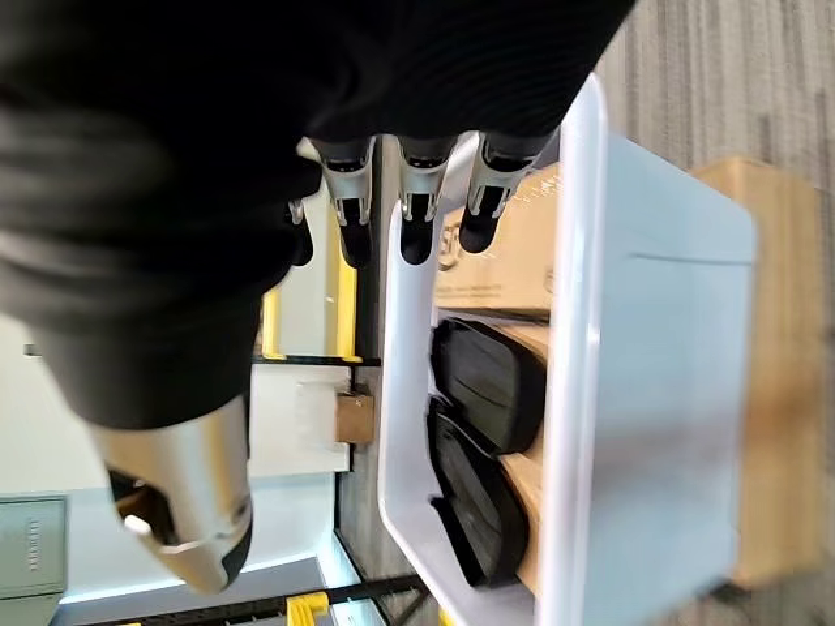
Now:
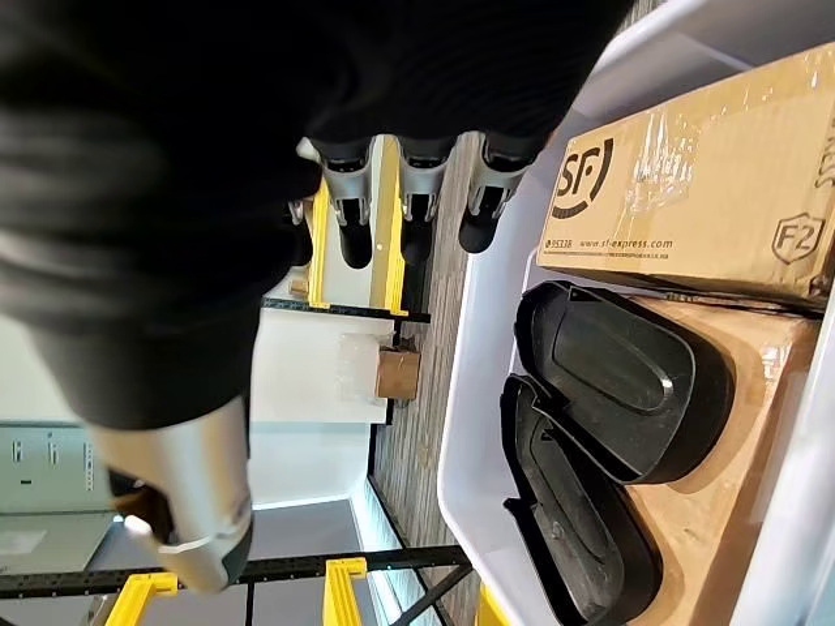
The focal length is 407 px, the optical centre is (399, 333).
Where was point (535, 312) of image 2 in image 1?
[442, 343]
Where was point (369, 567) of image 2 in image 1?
[331, 601]
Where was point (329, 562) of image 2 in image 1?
[290, 600]
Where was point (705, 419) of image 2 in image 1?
[533, 402]
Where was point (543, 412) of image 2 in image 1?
[446, 418]
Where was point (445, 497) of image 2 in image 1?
[387, 509]
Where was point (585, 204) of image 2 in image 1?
[455, 261]
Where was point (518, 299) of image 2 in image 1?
[430, 334]
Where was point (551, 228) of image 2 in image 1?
[439, 279]
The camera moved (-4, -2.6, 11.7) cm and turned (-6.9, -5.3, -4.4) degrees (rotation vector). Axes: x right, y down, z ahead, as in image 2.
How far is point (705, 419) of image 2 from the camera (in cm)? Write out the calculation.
Match in image 1: (533, 402)
Lens distortion: small
With the camera's turn undone = (533, 402) rotated by (6.9, 5.3, 4.4) degrees = (570, 366)
Disparity in x = 570 - 705 = -135 px
Pixels from centre = 570 - 399 = 171 px
Depth = (focal length * move right - pixels from centre * move ahead) / disparity = (407 * (-4) - 171 * 11.7) / (-135) = (-1628 - 2000.7) / (-135) = -3628.7 / (-135) = 26.9 cm
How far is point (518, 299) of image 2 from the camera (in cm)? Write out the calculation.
Match in image 1: (430, 334)
Lens distortion: small
With the camera's turn undone = (430, 334) rotated by (6.9, 5.3, 4.4) degrees = (470, 288)
Disparity in x = 470 - 518 = -48 px
Pixels from centre = 470 - 399 = 71 px
Depth = (focal length * move right - pixels from centre * move ahead) / disparity = (407 * (-4) - 71 * 11.7) / (-48) = (-1628 - 830.7) / (-48) = -2458.7 / (-48) = 51.2 cm
